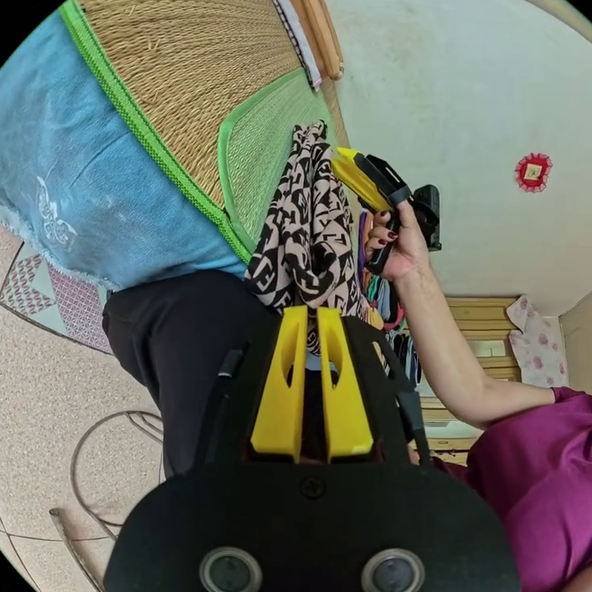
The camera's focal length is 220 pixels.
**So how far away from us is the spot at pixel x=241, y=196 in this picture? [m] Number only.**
0.260

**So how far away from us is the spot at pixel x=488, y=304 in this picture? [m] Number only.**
2.033

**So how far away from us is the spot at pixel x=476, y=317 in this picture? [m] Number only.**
2.035

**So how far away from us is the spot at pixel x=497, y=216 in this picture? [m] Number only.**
1.258

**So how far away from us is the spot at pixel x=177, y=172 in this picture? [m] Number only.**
0.174

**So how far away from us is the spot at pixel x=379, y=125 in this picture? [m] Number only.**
1.040

